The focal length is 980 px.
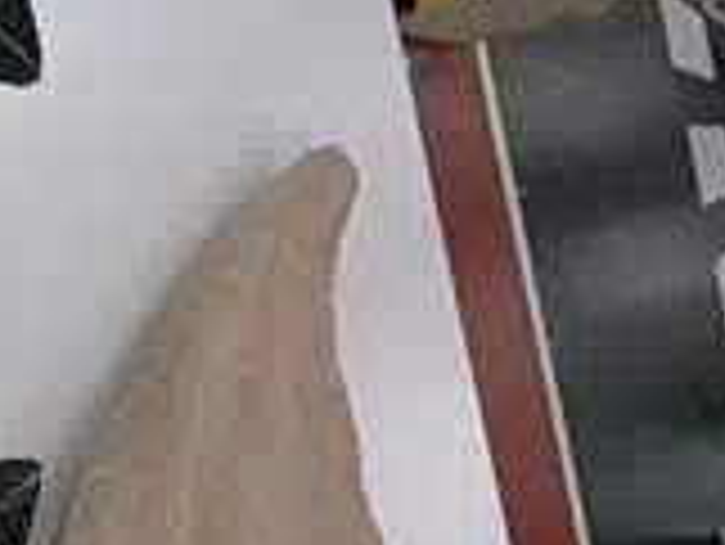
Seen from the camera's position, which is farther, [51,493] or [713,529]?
[713,529]

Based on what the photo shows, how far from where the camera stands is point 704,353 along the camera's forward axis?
565.7 cm

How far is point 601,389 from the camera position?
3.70 meters

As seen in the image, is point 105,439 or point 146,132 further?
point 146,132

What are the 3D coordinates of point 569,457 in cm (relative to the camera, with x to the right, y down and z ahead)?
(68.8, 61.1, 320.2)

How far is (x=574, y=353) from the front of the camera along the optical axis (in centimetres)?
346.8

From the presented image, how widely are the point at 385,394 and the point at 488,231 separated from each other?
2447 millimetres

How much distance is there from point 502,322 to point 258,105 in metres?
2.48

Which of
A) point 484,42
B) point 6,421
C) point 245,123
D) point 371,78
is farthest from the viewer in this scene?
point 484,42

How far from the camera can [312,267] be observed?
43.5cm

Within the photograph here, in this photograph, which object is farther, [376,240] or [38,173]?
[376,240]

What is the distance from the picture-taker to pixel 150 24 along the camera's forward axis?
40.7cm

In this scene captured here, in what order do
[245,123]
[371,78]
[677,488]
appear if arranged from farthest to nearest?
[677,488]
[371,78]
[245,123]

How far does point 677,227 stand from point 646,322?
4.222ft

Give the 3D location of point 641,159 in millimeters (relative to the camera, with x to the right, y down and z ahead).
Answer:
(1457, -586, 5018)

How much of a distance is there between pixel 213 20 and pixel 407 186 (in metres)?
0.17

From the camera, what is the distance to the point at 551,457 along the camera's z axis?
3.05 meters

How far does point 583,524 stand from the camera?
320.3 centimetres

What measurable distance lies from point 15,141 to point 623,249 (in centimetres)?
422.4

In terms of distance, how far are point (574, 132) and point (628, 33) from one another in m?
1.66

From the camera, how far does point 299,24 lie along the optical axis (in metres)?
0.50

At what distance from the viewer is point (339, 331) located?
0.48 m

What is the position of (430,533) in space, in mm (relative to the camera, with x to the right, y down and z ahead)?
(37, 141, 525)
